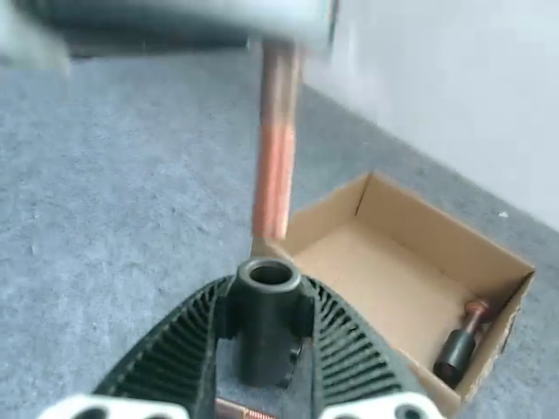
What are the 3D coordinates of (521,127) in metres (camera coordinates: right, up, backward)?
(0.251, 0.090, -0.427)

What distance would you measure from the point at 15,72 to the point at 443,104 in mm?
564

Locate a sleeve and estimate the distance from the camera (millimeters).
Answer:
(266, 326), 111 millimeters

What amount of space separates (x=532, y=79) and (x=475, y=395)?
1.058 ft

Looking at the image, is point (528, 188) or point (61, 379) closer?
point (61, 379)

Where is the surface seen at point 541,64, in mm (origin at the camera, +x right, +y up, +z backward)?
(253, 147, -396)

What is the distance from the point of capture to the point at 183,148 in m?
0.443

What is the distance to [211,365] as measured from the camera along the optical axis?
89mm

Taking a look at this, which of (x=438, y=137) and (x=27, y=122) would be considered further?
(x=438, y=137)

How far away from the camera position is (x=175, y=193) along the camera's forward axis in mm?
377

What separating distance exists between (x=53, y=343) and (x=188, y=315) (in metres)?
0.189

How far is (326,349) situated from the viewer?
3.63 inches

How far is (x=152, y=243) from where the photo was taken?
1.047 ft

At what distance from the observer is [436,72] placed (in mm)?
481

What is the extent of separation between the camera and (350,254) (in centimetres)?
34.2

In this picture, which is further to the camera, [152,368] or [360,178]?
[360,178]

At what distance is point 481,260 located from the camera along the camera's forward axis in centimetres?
31.6

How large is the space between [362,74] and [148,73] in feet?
1.047
